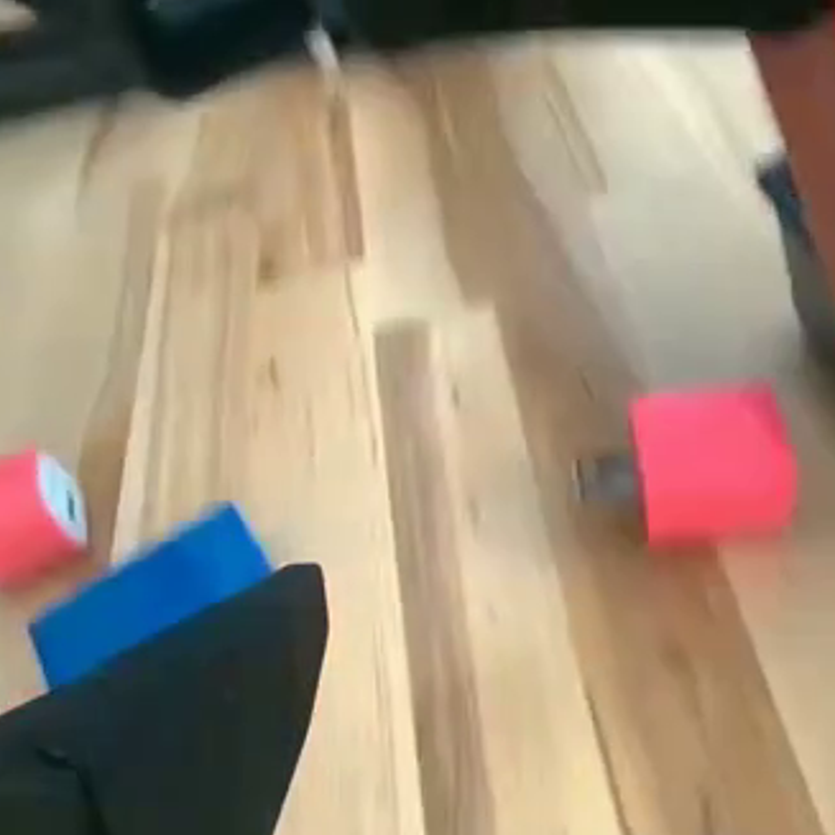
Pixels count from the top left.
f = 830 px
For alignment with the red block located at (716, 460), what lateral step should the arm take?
3.3 cm to the right

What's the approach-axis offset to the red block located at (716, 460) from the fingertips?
about 9.8 cm

